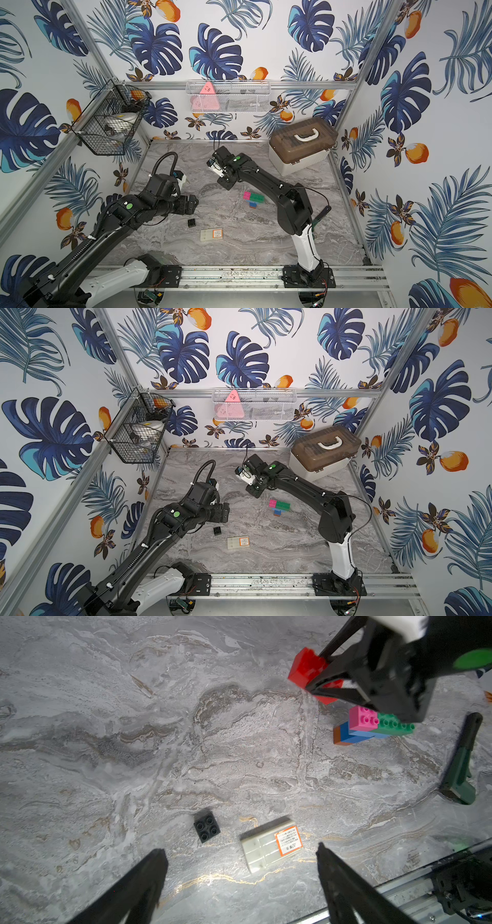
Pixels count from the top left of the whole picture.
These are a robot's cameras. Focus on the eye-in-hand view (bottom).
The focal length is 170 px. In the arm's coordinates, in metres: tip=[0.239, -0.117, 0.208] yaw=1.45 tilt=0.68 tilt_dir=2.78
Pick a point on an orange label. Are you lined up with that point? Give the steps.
Orange label: pixel (289, 841)
Going straight down, the gripper lands at: (220, 817)
Gap right in the image ≈ 0.113 m
Gap up in the image ≈ -0.037 m
Image right, in the arm's axes = (cos(yaw), sin(yaw)) = (cos(1.45), sin(1.45)) = (0.121, 0.993)
Image up, in the arm's axes = (-sin(yaw), cos(yaw)) = (-0.993, 0.121)
Move = gap right × image right + gap up × image up = 0.113 × (0.121, 0.993) + (-0.037) × (-0.993, 0.121) = (0.050, 0.108) m
Target = tip + move = (0.239, -0.117) + (0.050, 0.108) = (0.289, -0.009) m
Length of the move = √(0.050² + 0.108²) = 0.119 m
Lined up (within 0.02 m)? 0.119 ≥ 0.02, so no
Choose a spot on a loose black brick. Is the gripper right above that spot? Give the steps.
Loose black brick: pixel (207, 827)
Going straight down, the gripper lands at: (220, 817)
Gap right in the image ≈ -0.022 m
Gap up in the image ≈ -0.011 m
Image right, in the arm's axes = (cos(yaw), sin(yaw)) = (cos(1.45), sin(1.45)) = (0.121, 0.993)
Image up, in the arm's axes = (-sin(yaw), cos(yaw)) = (-0.993, 0.121)
Move = gap right × image right + gap up × image up = -0.022 × (0.121, 0.993) + (-0.011) × (-0.993, 0.121) = (0.008, -0.023) m
Target = tip + move = (0.239, -0.117) + (0.008, -0.023) = (0.247, -0.140) m
Length of the move = √(0.008² + (-0.023)²) = 0.024 m
Lined up (within 0.02 m)? 0.024 ≥ 0.02, so no
